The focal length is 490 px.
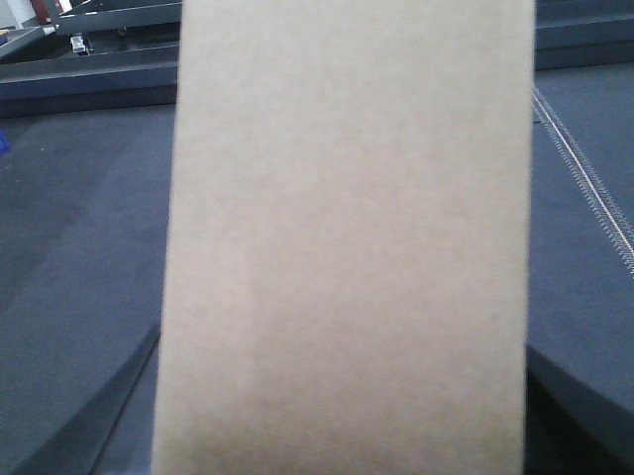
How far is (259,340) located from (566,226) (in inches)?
22.71

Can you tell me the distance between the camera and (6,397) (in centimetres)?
45.2

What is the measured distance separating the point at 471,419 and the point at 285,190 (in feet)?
0.148

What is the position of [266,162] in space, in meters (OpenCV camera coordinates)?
(-0.008, -0.009, 0.078)

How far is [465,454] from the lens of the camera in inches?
2.93

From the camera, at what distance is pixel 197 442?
0.078 m

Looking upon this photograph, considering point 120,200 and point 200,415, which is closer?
point 200,415

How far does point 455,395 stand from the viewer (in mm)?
75

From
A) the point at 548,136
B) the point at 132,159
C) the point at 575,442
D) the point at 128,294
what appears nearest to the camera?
the point at 575,442

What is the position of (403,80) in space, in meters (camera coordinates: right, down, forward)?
(0.014, -0.022, 0.077)

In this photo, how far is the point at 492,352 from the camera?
0.076 m

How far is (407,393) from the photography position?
0.248 ft

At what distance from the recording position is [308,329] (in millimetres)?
77

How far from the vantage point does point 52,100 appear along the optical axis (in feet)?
3.307

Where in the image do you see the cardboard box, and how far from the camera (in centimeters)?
[346, 237], 7.7 centimeters

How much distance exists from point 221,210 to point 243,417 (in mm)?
33

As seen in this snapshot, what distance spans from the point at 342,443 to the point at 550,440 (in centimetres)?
3.4

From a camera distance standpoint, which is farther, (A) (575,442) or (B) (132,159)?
(B) (132,159)
